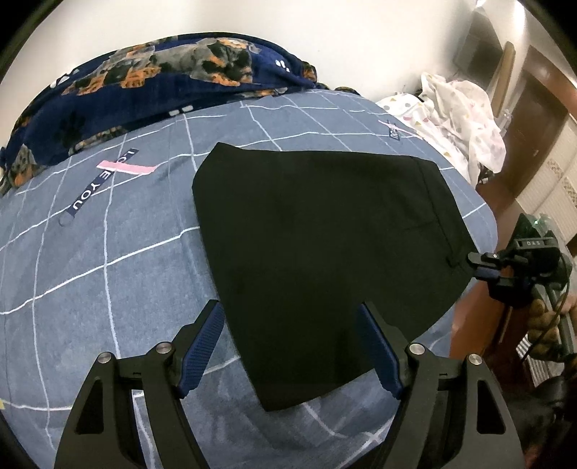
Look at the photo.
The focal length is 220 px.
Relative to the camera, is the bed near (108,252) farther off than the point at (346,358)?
Yes.
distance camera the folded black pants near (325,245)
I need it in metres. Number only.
0.182
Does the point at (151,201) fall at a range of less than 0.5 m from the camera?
Yes.
